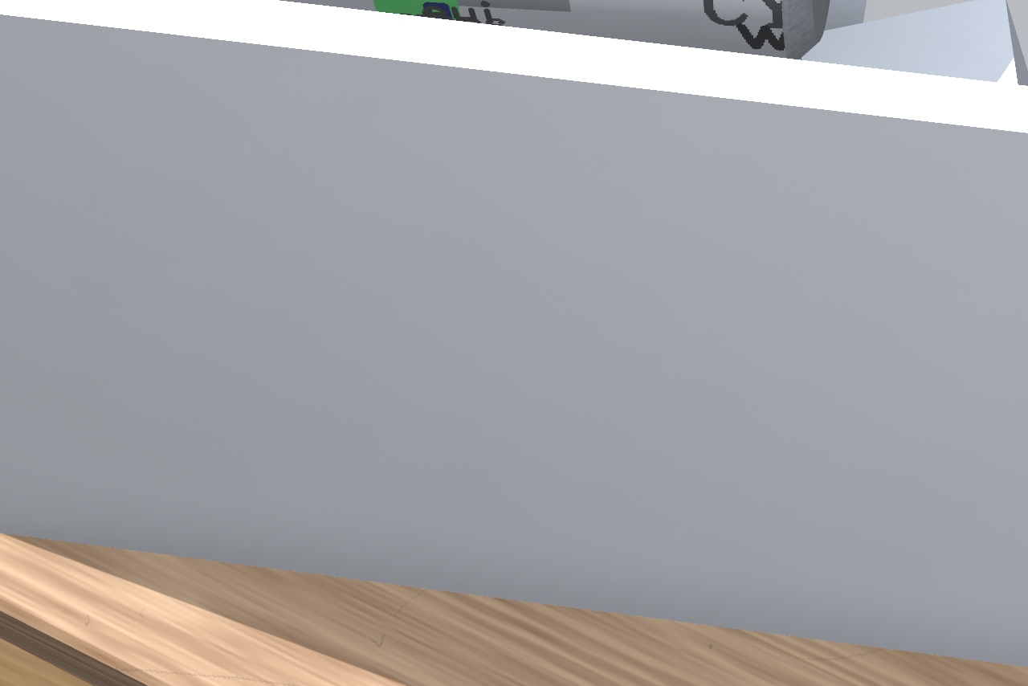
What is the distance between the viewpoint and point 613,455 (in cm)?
48.9

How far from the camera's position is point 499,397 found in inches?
18.59

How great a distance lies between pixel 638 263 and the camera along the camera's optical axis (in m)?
0.42

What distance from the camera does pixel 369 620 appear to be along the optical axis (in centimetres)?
56.7

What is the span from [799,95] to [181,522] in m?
0.23

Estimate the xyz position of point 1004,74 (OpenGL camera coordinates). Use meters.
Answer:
(0.094, 0.051, -0.489)

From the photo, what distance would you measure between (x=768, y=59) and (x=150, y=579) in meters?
0.25

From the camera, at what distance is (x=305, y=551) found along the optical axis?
0.56 meters

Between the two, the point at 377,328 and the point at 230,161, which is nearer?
the point at 230,161

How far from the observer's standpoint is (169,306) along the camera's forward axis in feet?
1.50

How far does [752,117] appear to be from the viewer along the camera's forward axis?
1.220 feet

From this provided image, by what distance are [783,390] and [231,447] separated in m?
0.12

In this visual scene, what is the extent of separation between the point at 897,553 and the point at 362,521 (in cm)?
11.2

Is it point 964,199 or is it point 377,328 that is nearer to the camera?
point 964,199

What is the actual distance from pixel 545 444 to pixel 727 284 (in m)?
0.08

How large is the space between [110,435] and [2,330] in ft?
0.15

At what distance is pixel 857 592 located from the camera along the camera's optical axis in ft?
1.75

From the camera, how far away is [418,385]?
472mm

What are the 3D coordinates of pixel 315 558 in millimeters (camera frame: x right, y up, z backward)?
(-44, -47, -563)

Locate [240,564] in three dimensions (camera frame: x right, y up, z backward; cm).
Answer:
(-6.1, -4.9, -57.3)
